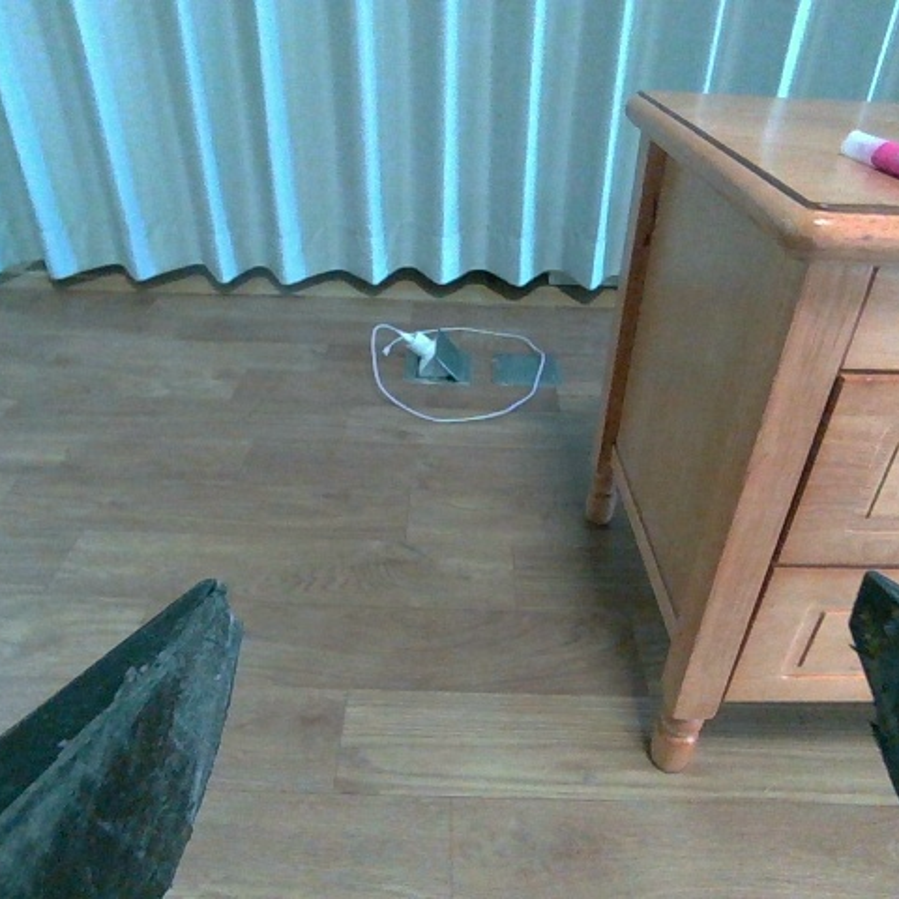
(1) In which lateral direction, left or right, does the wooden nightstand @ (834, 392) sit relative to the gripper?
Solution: right
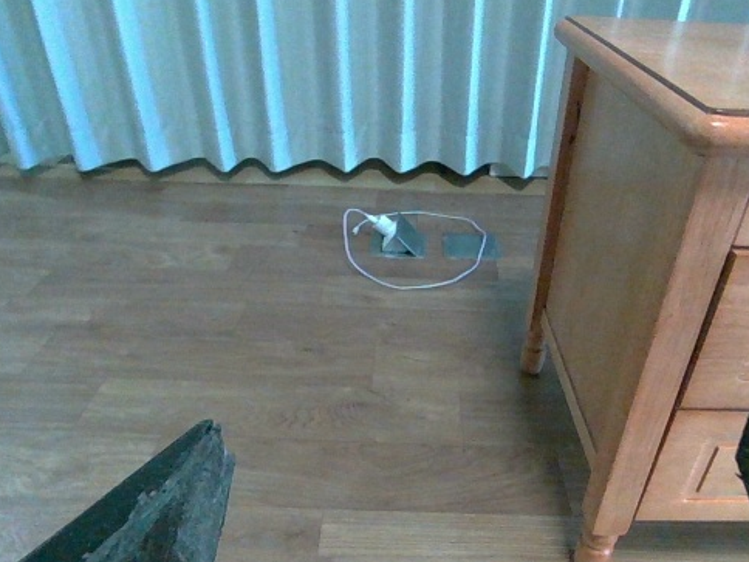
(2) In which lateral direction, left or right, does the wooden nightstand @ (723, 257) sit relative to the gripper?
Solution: right
